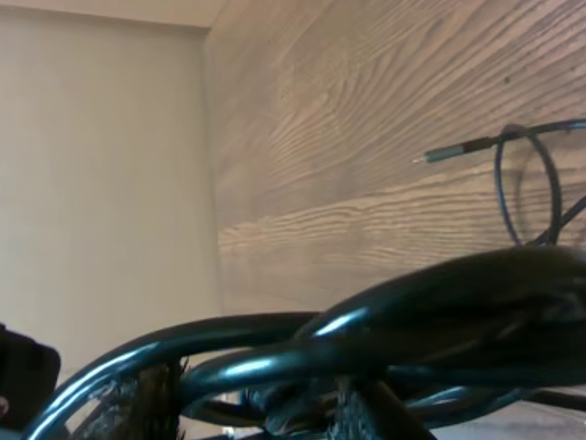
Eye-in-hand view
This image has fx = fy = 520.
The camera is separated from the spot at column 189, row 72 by 1.007 metres.
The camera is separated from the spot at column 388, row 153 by 0.469 metres.
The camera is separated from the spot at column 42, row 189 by 0.874 metres.
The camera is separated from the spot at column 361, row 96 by 0.503 metres.
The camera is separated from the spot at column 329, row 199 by 0.574 metres.
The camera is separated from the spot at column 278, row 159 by 0.697 metres.
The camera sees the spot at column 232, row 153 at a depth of 0.877 metres.
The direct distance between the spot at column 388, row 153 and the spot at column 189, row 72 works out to 0.656 metres.
